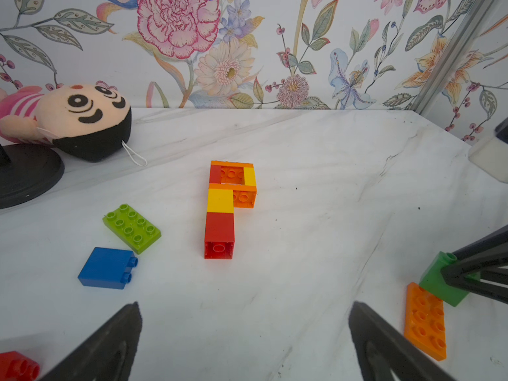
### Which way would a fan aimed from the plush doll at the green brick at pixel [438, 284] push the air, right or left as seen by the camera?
right

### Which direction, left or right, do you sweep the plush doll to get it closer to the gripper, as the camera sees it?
right

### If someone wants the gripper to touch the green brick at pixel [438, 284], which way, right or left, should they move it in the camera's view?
right

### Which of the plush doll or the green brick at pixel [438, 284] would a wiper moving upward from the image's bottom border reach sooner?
the green brick

